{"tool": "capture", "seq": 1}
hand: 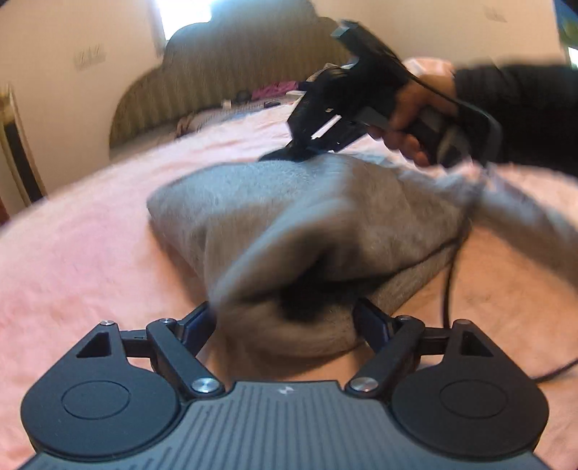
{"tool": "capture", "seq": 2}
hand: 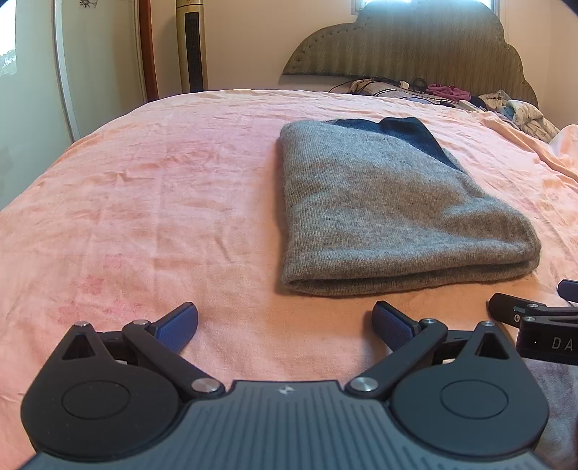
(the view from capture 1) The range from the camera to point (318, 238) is 0.115 m.
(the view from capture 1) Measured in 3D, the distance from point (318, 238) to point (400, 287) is 0.070 m.
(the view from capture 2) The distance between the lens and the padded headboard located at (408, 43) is 1.111 m.
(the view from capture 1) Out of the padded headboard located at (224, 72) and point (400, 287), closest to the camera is point (400, 287).
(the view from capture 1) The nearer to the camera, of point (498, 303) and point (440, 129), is point (498, 303).
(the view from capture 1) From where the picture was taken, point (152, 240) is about 0.270 m away.
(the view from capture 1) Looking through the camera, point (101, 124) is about 1.046 m away.
